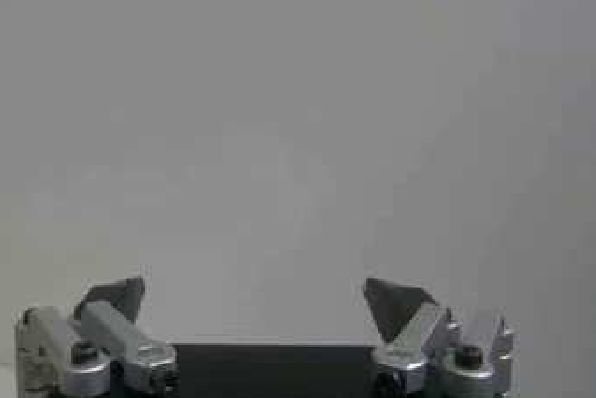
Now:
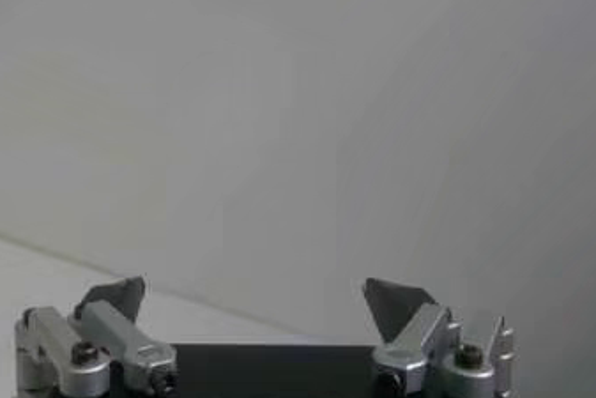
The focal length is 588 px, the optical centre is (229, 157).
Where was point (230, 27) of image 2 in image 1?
[261, 142]
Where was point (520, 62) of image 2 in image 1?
[553, 134]
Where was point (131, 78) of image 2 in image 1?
[173, 204]
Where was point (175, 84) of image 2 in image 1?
[216, 203]
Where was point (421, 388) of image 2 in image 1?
on the gripper
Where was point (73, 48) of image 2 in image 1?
[114, 183]
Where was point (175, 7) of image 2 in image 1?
[205, 132]
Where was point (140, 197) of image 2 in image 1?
[198, 317]
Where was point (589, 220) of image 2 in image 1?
out of view
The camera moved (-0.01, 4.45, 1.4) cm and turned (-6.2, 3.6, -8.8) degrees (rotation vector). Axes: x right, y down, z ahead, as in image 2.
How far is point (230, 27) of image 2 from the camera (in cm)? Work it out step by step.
In image 1: (261, 142)
Lens distortion: small
Without the rotation = (261, 142) rotated by (6.2, -3.6, 8.8) degrees = (231, 80)
Parallax in y = 80 - 27 = 53 px
Pixels from centre = 80 - 157 = -77 px
Depth = (focal length * move down - pixels from centre * move ahead) / parallax = (588 * 4.45 - (-77) * 1.4) / 53 = (2616.6 - (-107.8)) / 53 = 2724.4 / 53 = 51.4 cm
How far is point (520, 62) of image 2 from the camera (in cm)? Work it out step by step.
In image 1: (553, 134)
Lens distortion: small
Without the rotation = (553, 134) rotated by (6.2, -3.6, 8.8) degrees = (513, 118)
Parallax in y = 118 - 62 = 56 px
Pixels from centre = 118 - 157 = -39 px
Depth = (focal length * move down - pixels from centre * move ahead) / parallax = (588 * 4.45 - (-39) * 1.4) / 56 = (2616.6 - (-54.6)) / 56 = 2671.2 / 56 = 47.7 cm
